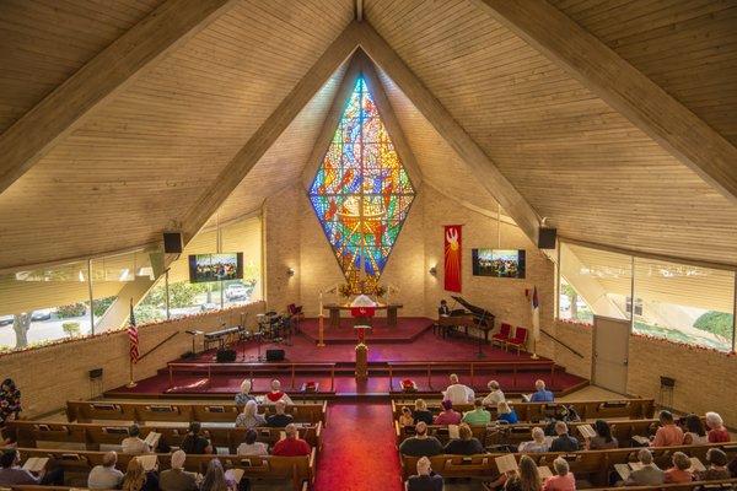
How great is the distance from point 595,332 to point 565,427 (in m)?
6.85

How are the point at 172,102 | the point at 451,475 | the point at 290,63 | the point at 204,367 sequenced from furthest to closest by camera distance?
the point at 204,367 → the point at 290,63 → the point at 172,102 → the point at 451,475

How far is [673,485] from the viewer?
5.72 meters

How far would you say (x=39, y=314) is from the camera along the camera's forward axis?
40.8 ft

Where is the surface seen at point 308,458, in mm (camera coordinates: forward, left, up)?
(6945, 803, -2873)

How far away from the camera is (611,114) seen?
8.09 metres

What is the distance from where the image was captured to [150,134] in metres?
9.35

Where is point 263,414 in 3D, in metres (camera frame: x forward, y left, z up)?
(8.91, 1.82, -2.92)

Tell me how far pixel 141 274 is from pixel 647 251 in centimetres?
1268

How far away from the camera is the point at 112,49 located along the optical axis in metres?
7.25

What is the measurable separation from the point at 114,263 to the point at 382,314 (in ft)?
29.8

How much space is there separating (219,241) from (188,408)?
7.90 meters

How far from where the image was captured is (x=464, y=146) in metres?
12.3

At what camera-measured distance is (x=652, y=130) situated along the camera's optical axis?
702 cm

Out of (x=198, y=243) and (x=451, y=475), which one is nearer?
(x=451, y=475)

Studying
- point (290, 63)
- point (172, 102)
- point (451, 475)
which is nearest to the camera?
point (451, 475)

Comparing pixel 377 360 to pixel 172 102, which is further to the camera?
pixel 377 360

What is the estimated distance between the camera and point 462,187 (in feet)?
53.1

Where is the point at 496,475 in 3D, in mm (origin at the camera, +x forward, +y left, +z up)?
(7129, -1776, -3186)

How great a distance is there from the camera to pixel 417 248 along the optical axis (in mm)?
18672

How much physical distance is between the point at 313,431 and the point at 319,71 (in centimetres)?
855

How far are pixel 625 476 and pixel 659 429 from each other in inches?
54.0

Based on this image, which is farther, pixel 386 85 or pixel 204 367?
pixel 386 85
